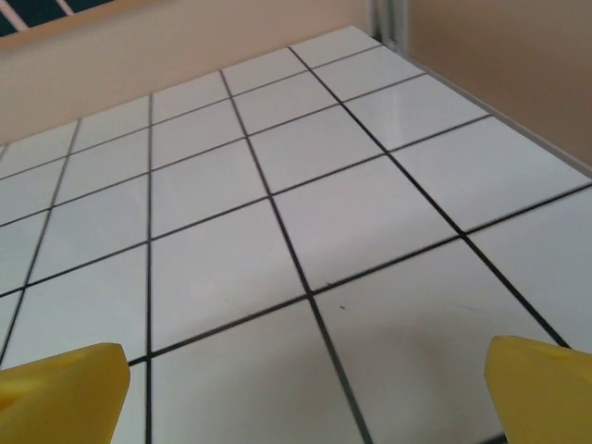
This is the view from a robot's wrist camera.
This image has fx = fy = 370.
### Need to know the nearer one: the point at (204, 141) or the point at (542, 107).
the point at (542, 107)

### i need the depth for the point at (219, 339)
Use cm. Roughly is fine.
21 cm

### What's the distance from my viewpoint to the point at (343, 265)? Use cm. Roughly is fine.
23 cm

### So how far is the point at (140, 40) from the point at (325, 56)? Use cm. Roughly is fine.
23 cm

